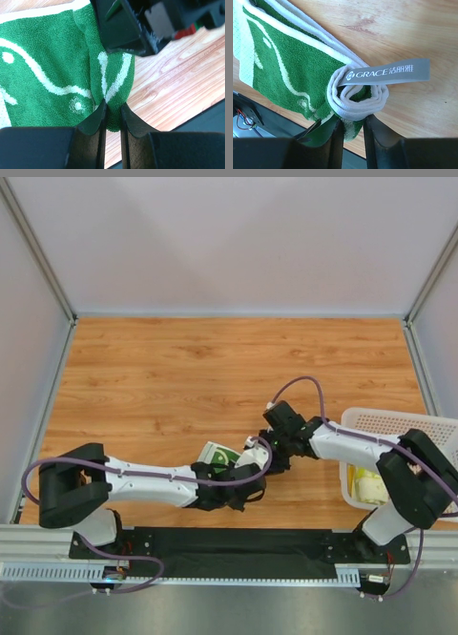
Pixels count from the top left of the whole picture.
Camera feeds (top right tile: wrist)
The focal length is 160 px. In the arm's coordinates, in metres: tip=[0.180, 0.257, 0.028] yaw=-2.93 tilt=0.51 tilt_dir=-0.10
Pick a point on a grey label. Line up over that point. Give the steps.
Grey label: at (388, 74)
Where the gripper would land: (362, 98)
Offset right in the image ≈ 0.028 m
Offset up in the image ≈ 0.055 m
Image right, in the arm's axes = (cos(yaw), sin(yaw)) = (cos(-2.93), sin(-2.93)) = (-0.978, -0.210)
Image up, in the arm's axes = (-sin(yaw), cos(yaw)) = (0.210, -0.978)
Move = offset right * image right + offset up * image up = 0.028 * (-0.978, -0.210) + 0.055 * (0.210, -0.978) = (-0.016, -0.060) m
New position = tip + move = (0.180, 0.257) + (-0.016, -0.060) = (0.164, 0.197) m
Distance to move = sqrt((-0.016)^2 + (-0.060)^2) = 0.062 m
Lined up already (within 0.02 m)? 0.062 >= 0.02, so no
